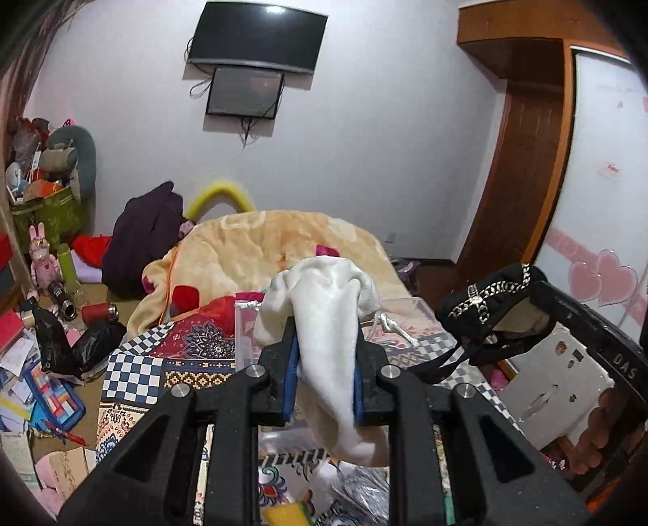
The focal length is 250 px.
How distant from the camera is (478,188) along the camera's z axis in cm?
195.6

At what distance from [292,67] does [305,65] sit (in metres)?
0.077

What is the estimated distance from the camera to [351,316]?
0.340ft

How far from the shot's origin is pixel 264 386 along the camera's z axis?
7.5 cm

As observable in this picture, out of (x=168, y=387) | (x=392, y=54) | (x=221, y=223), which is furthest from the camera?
(x=392, y=54)

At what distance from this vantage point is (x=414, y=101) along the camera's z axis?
141.5cm

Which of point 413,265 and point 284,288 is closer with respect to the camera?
point 284,288

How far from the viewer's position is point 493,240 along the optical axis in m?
1.818

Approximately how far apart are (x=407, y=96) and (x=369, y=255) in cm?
131.0

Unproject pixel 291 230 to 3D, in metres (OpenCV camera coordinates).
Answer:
(-0.104, -0.104, 0.792)

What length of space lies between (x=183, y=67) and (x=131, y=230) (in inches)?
41.68

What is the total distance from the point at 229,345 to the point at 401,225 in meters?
1.794

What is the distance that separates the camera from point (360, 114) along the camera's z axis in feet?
4.531

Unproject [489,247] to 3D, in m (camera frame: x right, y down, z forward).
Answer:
(1.466, -0.134, 1.864)

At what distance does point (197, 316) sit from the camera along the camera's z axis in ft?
1.324

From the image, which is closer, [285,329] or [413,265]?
[285,329]

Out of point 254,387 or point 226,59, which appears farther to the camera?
point 226,59

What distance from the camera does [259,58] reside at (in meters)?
0.978

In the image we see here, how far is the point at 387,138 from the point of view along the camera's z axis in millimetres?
1516

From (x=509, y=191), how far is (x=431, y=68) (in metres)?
1.186

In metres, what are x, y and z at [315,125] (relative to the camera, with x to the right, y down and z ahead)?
(-0.049, -0.833, 1.350)

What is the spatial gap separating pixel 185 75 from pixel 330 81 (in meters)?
0.870

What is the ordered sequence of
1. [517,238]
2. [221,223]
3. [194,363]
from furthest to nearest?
1. [517,238]
2. [221,223]
3. [194,363]
